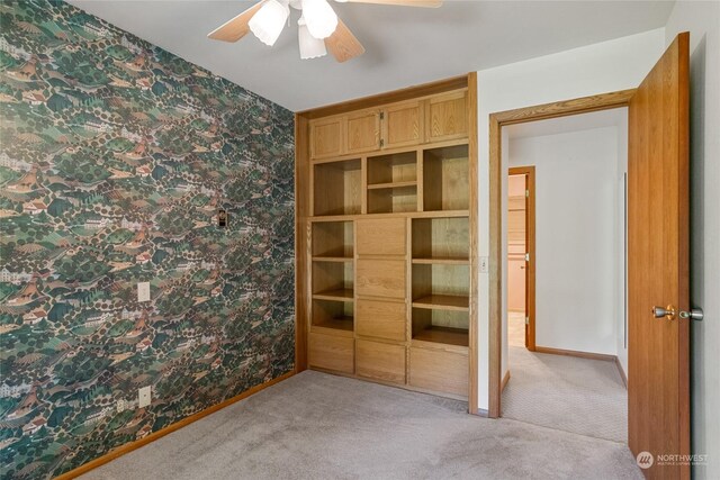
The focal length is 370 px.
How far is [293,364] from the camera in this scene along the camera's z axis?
138 inches

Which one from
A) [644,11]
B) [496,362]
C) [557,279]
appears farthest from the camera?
[557,279]

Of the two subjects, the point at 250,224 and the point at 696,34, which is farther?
the point at 250,224

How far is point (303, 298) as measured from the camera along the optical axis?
361 centimetres

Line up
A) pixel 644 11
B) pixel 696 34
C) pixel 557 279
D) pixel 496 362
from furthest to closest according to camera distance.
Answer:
pixel 557 279, pixel 496 362, pixel 644 11, pixel 696 34

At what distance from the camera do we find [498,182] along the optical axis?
2609mm

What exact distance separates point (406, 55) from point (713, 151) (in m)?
1.72

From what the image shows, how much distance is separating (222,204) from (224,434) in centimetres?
160

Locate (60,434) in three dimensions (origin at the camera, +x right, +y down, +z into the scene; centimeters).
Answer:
(-154, 100, 188)

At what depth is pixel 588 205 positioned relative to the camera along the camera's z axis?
393cm

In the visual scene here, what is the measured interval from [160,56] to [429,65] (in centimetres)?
179

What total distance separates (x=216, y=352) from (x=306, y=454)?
1040 millimetres

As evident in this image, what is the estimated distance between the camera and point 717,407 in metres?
1.35

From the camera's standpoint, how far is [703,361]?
1.48m

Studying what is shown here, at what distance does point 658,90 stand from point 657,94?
2 cm

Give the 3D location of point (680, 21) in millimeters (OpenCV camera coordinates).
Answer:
(1584, -1080, 1814)

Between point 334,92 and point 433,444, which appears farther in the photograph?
point 334,92

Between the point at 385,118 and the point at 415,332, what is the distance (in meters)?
1.89

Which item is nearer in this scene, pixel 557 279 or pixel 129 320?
pixel 129 320

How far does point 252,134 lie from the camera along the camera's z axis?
3.06 m

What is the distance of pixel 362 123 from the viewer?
336 centimetres

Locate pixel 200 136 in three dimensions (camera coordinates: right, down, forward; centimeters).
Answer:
(-113, -74, 261)

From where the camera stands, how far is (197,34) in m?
2.19
